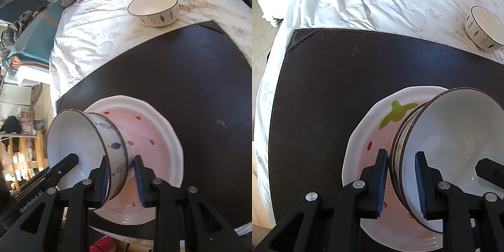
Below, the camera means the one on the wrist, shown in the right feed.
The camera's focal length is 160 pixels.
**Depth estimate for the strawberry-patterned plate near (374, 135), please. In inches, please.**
Roughly 6.4 in

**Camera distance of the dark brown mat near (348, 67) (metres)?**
Roughly 0.208 m

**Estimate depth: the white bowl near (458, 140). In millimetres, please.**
Roughly 128 mm

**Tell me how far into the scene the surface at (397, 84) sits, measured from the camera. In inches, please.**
Roughly 8.4 in

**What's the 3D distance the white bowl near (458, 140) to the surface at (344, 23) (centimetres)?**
Roughly 24.7 cm

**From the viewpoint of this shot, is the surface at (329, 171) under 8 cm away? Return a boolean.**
False

